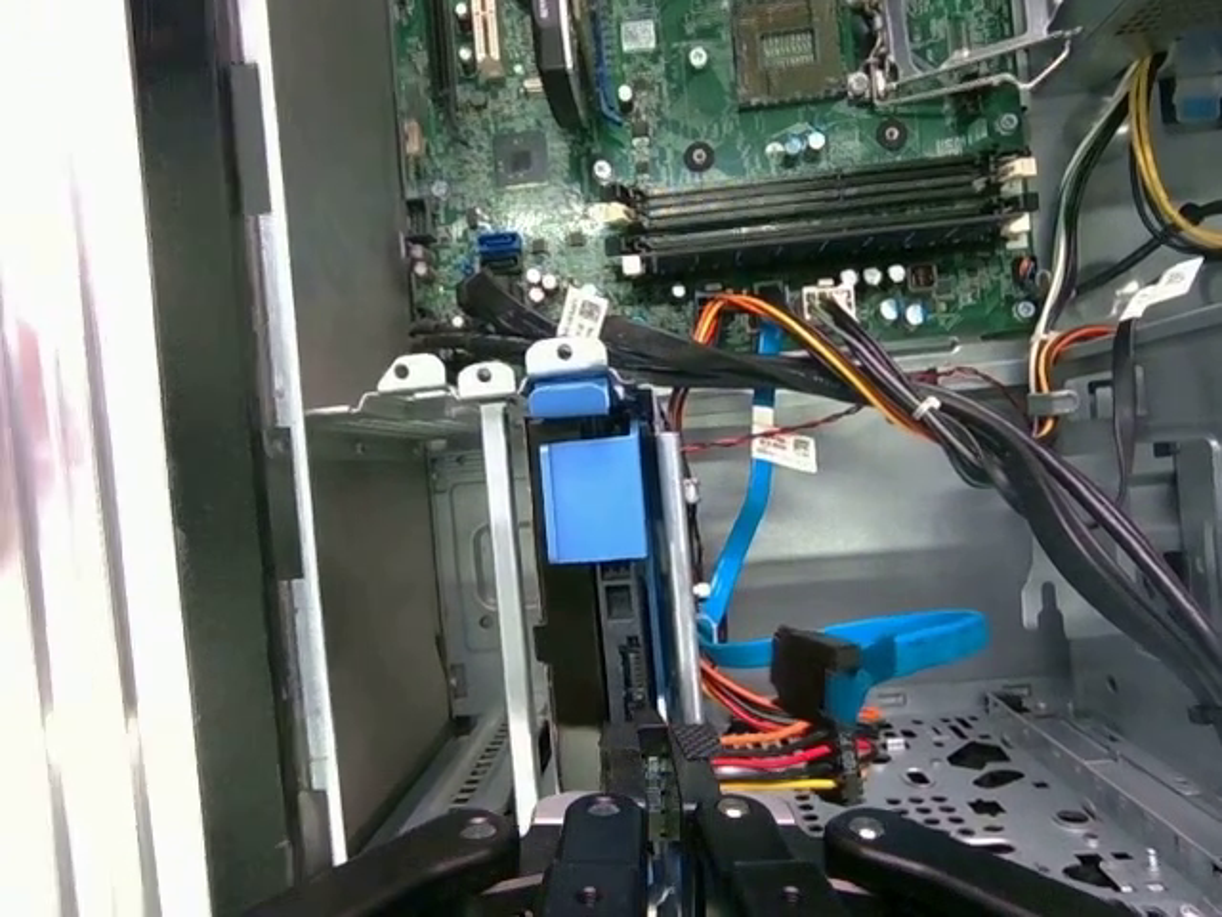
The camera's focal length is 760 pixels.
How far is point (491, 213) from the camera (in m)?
0.306
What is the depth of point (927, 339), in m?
0.298
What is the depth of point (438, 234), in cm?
30.8
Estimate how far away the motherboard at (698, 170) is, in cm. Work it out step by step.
Real span ≈ 24.1 cm
Endpoints: (403, 170), (1033, 170)
Span in the image = 1033 − 403 = 630 px
Depth = focal length × real span / span in the image = 760 × 24.1 / 630 = 29.1 cm
